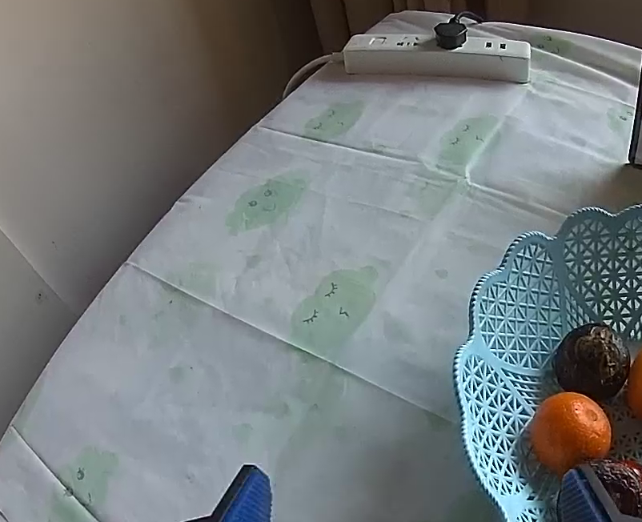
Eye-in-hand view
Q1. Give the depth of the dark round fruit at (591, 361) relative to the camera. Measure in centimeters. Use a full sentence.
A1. In this image, the depth of the dark round fruit at (591, 361) is roughly 21 cm.

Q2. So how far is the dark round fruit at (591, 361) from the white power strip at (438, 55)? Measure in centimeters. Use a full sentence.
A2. The distance separating the dark round fruit at (591, 361) and the white power strip at (438, 55) is roughly 35 cm.

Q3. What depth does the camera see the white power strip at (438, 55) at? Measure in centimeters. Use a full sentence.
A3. From the viewpoint of this photo, the white power strip at (438, 55) is 45 cm away.

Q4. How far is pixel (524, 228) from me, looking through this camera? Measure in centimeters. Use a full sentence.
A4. From the lens, pixel (524, 228) is about 31 cm away.

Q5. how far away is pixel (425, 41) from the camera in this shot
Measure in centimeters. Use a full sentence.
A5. The camera sees pixel (425, 41) at a depth of 47 cm.

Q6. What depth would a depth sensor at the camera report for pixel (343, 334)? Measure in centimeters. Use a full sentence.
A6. The camera depth at pixel (343, 334) is 29 cm.

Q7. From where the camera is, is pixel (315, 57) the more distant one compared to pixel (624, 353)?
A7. Yes.

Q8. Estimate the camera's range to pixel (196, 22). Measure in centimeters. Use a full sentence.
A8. As far as I can tell, pixel (196, 22) is 67 cm from the camera.

